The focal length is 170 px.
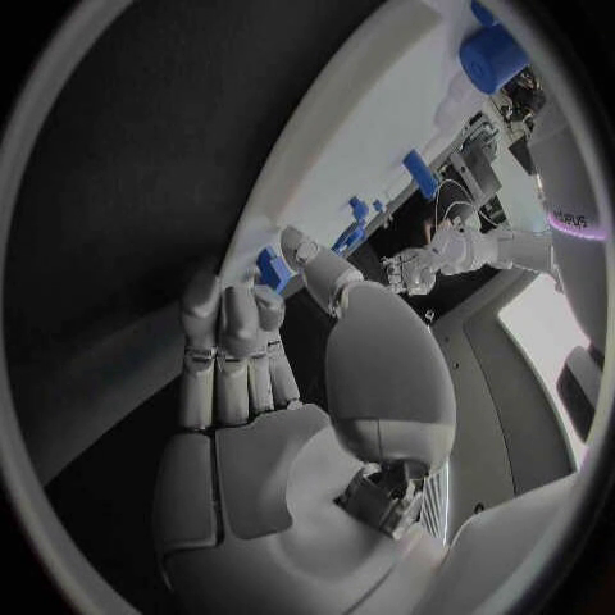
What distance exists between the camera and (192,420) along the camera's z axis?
67 millimetres

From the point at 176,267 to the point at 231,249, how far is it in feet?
0.108

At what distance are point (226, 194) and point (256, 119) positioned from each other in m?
0.030

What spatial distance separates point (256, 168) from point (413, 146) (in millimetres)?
137

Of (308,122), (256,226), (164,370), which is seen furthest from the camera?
(164,370)

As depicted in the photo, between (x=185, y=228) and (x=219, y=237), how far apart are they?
0.023 m

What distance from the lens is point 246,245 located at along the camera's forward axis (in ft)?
0.329

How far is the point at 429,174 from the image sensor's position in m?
0.111

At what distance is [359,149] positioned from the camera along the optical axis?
2.70 inches

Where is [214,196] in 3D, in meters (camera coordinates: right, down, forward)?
(-0.038, -0.038, 0.064)

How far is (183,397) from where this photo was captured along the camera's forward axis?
0.069 m

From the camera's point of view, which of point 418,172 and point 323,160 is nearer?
point 323,160

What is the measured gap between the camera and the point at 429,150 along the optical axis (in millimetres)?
175

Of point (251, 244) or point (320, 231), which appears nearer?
point (251, 244)

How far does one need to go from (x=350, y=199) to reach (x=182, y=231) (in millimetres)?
114

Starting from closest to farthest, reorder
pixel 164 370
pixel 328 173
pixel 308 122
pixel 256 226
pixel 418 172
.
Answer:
pixel 308 122 → pixel 328 173 → pixel 256 226 → pixel 418 172 → pixel 164 370

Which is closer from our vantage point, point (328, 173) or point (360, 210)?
point (328, 173)

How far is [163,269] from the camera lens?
6.9 centimetres

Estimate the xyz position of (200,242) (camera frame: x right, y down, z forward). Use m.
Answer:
(-0.053, -0.026, 0.078)

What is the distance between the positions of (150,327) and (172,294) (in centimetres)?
2.9

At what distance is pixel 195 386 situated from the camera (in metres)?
0.072

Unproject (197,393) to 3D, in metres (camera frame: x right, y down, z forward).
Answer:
(-0.051, 0.034, 0.071)

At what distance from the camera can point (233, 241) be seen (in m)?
0.093
